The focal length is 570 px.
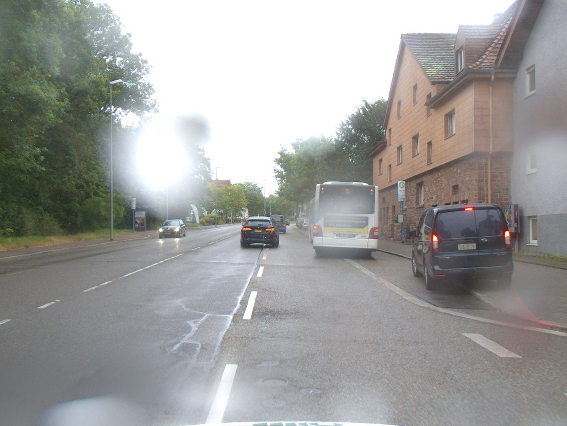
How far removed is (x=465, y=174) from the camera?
2475cm

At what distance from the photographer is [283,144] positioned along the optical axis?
6442 centimetres

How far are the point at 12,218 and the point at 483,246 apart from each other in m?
27.3

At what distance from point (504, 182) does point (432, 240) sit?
12.3 metres

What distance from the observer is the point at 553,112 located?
65.4 feet

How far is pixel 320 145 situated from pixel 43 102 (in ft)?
99.7

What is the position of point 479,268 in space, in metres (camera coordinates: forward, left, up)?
(12.09, -4.10, -1.10)

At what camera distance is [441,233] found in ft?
40.8

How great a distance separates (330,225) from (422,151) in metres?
11.0

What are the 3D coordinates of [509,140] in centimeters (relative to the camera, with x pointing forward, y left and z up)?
(2298, -897, 273)

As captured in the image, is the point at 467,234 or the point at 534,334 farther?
the point at 467,234

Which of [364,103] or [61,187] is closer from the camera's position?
[61,187]

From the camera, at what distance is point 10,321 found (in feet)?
25.7

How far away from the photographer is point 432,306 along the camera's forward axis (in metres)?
10.4

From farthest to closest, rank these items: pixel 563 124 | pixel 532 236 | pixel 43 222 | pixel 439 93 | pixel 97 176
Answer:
1. pixel 97 176
2. pixel 43 222
3. pixel 439 93
4. pixel 532 236
5. pixel 563 124

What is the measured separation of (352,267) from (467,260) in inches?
242

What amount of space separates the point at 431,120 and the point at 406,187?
6375 millimetres

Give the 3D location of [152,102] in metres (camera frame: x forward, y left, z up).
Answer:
(56.15, 12.91, 10.42)

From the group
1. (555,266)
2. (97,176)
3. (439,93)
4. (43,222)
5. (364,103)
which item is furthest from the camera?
(364,103)

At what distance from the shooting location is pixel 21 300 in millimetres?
10222

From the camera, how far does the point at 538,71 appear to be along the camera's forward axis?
21.0 metres

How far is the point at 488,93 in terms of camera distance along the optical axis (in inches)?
905

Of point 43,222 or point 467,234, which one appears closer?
point 467,234
